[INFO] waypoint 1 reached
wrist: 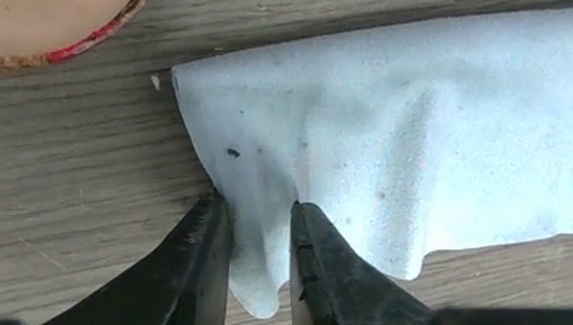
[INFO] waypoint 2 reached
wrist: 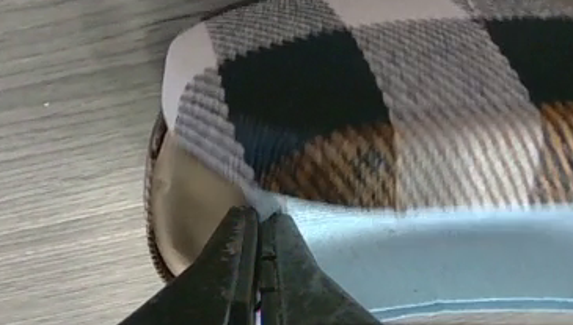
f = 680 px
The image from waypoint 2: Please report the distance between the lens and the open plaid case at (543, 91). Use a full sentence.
Seen from the camera, the open plaid case at (543, 91) lies at a depth of 103 millimeters.
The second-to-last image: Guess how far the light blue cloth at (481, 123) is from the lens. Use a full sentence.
The z-distance from the camera to the light blue cloth at (481, 123) is 155 millimeters.
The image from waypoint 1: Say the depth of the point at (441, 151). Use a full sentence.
The camera is separated from the point at (441, 151) by 155 millimeters.
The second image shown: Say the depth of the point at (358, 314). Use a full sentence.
From where the picture was taken, the point at (358, 314) is about 86 millimeters away.
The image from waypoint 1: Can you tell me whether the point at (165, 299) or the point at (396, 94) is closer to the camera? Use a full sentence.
Between the point at (165, 299) and the point at (396, 94), the lens is nearest to the point at (165, 299).
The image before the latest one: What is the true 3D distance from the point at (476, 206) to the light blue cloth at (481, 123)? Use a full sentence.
The distance of the point at (476, 206) from the light blue cloth at (481, 123) is about 25 millimeters.
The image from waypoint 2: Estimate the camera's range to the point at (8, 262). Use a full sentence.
The point at (8, 262) appears at a camera distance of 178 millimeters.
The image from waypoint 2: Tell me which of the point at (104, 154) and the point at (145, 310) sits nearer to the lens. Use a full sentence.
In the depth comparison of the point at (104, 154) and the point at (145, 310), the closer one is the point at (145, 310).
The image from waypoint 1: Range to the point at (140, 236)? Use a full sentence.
The point at (140, 236) appears at a camera distance of 149 millimeters.
